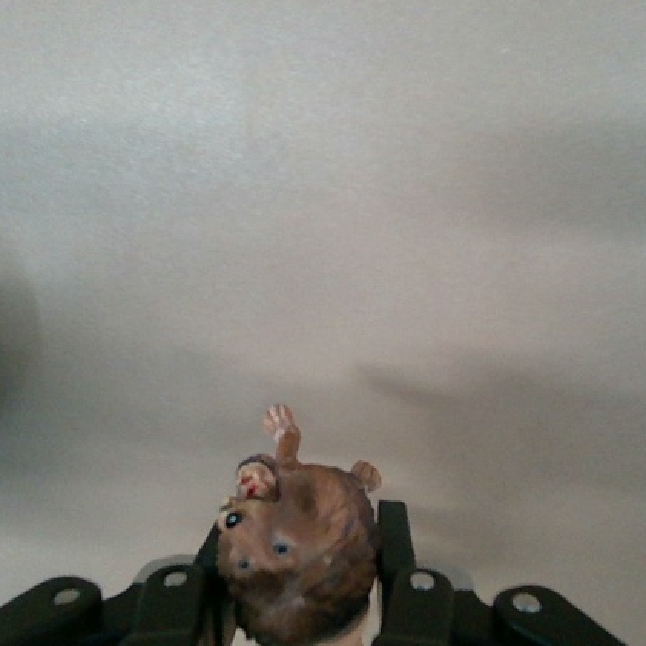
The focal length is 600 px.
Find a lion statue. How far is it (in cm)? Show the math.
Pixel: (299, 543)
Edges: (217, 548), (375, 552)
Size in the image = sqrt((375 - 217)**2 + (552 - 548)**2) = 158 px
Actual size ~ 3.2 cm
Distance from the camera = focal length * actual size / size in the image = 600 * 3.2 / 158 = 12.2 cm
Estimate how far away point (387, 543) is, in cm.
13.6
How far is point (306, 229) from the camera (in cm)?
20.9
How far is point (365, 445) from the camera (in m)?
0.231
